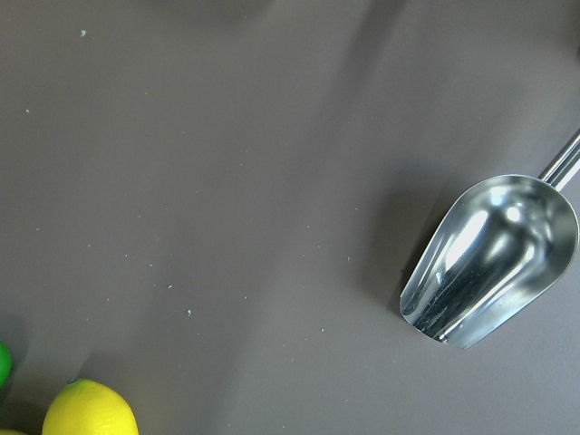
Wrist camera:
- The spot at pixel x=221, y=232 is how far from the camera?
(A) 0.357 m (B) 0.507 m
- (A) 0.357 m
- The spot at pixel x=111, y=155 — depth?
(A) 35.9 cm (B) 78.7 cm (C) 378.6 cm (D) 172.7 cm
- (A) 35.9 cm
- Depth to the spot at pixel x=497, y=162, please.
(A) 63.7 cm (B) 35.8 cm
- (B) 35.8 cm
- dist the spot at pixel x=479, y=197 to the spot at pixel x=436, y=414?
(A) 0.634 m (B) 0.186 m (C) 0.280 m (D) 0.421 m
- (B) 0.186 m
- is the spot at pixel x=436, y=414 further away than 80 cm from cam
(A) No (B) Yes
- (A) No
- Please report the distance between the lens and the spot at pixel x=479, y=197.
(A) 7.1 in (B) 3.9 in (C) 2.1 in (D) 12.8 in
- (D) 12.8 in
